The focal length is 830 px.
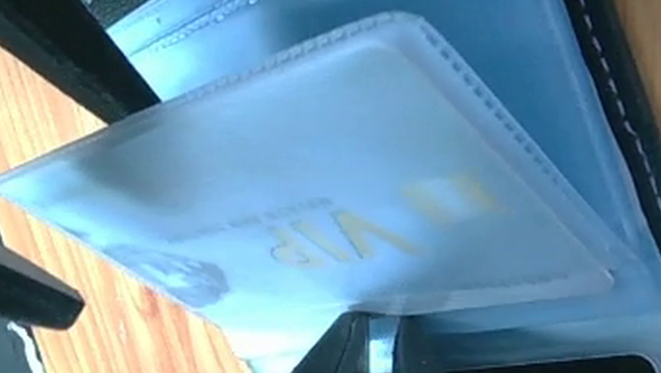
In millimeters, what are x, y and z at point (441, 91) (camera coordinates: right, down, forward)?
(12, -10, 91)

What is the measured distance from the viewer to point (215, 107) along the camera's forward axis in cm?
10.5

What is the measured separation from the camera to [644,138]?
0.110 m

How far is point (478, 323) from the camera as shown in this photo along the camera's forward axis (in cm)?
13.7

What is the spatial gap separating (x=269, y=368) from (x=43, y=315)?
2.50 inches

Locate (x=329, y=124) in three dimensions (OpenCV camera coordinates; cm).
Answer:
(0.0, -0.7, 10.2)

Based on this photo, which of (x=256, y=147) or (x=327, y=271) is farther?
(x=327, y=271)

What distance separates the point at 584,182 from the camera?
11.5 cm

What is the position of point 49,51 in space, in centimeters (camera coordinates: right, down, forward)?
(-3.2, -1.6, 10.1)

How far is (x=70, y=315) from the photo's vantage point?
0.127 metres

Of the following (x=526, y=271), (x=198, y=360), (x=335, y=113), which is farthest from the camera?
(x=198, y=360)

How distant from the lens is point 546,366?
0.132m

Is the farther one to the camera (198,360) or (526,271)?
(198,360)

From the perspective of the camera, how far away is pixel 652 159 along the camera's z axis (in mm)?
111

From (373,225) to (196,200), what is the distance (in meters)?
0.027

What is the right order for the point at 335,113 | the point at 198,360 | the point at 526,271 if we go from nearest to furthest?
the point at 335,113
the point at 526,271
the point at 198,360

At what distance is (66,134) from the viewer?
199 millimetres

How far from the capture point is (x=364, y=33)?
0.289ft

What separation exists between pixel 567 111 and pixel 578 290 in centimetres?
2.7

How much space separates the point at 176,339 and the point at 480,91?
0.127 metres

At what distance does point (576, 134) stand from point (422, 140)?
2.7 centimetres

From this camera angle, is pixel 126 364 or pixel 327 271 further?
pixel 126 364
